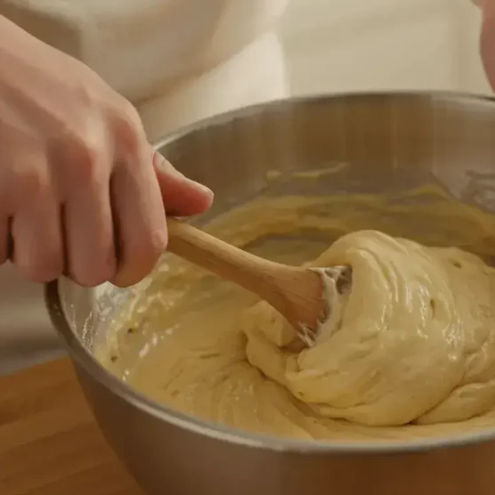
From the lens, the point at (209, 344) is about 681 mm away.
The wooden spoon at (265, 276) lies at roughly 622 mm from the camera.
From the viewpoint of this photo, the point at (218, 13) is 677 mm away.
Relative to the camera, the point at (193, 55) sits at a depth of 684 mm.
From the point at (209, 344) to the wooden spoon at (265, 276) it is 73 mm.
The scene depth at the point at (321, 312) is 651 mm.
